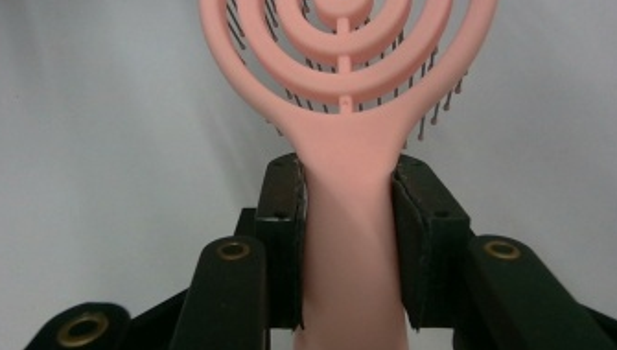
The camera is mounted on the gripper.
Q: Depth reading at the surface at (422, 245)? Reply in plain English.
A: Close to 6.7 cm.
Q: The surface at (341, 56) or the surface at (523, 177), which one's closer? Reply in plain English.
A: The surface at (341, 56) is closer.
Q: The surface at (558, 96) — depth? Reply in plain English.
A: Somewhere near 16.8 cm.
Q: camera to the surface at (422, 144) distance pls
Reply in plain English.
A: About 16.3 cm.
